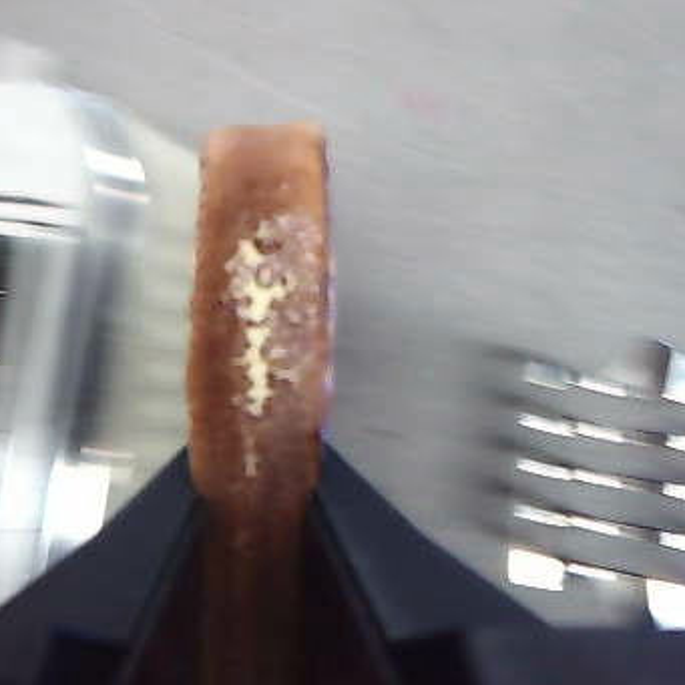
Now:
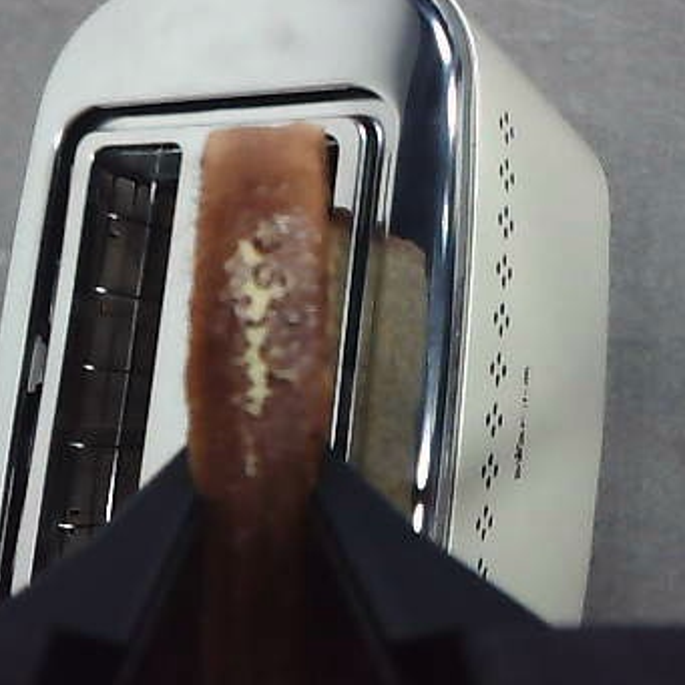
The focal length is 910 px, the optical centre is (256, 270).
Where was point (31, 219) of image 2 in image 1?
out of view
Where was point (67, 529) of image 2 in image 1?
out of view
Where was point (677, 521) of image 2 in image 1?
hidden
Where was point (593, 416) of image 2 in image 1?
hidden
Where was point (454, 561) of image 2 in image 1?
on the gripper
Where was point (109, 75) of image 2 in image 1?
out of view
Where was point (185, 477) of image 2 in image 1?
on the gripper
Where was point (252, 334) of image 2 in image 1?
moved
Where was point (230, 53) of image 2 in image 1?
out of view
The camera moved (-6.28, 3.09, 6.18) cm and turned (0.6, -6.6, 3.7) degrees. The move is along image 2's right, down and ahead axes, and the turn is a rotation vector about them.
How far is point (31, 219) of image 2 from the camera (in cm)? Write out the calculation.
In image 1: out of view, so can't triangulate
Estimated depth ≈ 30.8 cm
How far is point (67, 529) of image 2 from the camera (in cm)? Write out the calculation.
In image 1: out of view, so can't triangulate
Estimated depth ≈ 29.2 cm
